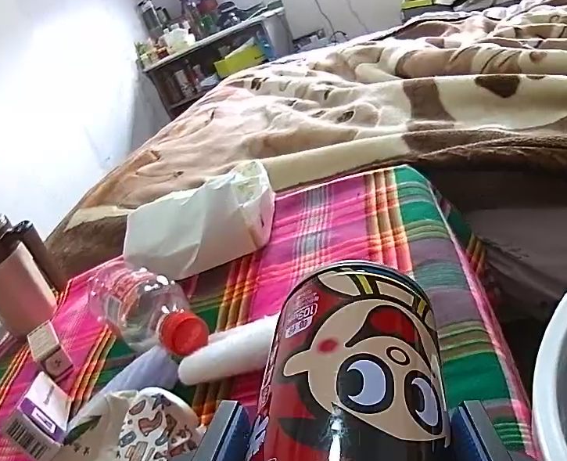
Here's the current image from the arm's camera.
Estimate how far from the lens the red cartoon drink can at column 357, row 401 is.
9.4 cm.

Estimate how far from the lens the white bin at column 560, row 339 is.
21.4 cm.

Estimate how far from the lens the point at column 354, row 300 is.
12.2 cm.

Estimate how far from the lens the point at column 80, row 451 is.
25.4 cm.

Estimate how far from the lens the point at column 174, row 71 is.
248.0 cm.

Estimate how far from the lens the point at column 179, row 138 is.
111.9 cm.

